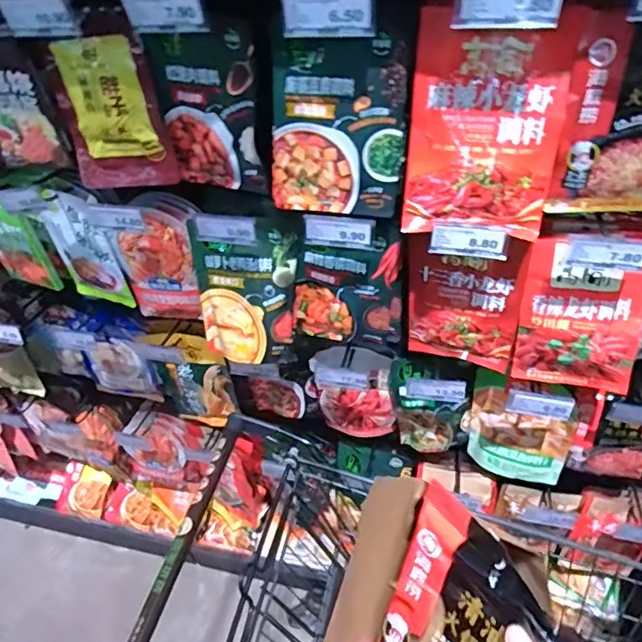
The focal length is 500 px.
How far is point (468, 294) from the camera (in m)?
0.800
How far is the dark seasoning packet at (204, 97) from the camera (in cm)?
69.9
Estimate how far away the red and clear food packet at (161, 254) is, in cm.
90.3
